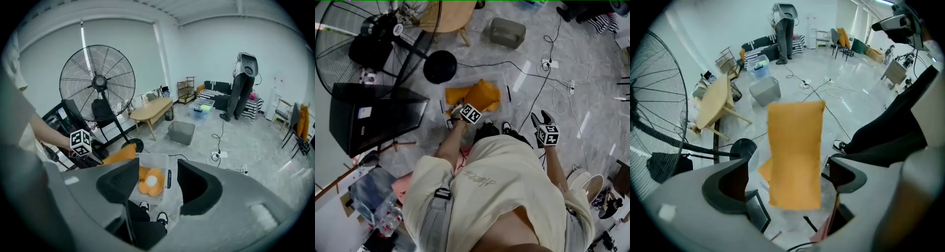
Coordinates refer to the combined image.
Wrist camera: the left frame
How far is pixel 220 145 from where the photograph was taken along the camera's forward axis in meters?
0.854

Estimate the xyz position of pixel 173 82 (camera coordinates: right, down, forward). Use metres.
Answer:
(0.458, -1.153, 1.959)

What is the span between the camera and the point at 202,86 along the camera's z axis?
1885mm

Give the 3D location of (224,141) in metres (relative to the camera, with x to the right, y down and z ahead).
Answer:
(1.001, 0.271, 0.879)

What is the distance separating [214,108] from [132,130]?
2096mm

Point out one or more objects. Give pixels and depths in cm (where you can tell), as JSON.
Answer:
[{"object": "tall industrial pedestal fan", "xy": [97, 81], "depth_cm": 52.5}, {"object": "striped sofa", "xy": [216, 94], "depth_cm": 153.5}, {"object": "wooden table", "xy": [150, 110], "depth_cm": 116.7}, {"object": "standing person", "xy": [241, 86]}, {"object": "grey bin", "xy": [180, 132]}]

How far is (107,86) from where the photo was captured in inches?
24.56

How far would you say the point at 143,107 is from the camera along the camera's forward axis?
4.458ft

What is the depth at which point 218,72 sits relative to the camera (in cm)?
152.2

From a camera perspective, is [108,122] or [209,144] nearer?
[209,144]

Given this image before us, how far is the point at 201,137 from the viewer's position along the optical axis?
42.11 inches

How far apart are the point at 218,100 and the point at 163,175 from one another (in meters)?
1.974

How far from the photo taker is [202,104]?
5.276ft

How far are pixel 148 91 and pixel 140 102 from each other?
372mm

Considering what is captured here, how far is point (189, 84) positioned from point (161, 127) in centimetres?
197.4

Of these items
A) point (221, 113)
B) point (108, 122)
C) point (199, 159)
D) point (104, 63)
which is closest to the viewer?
point (104, 63)

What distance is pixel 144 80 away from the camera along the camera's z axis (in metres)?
1.558

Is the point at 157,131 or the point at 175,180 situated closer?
the point at 175,180
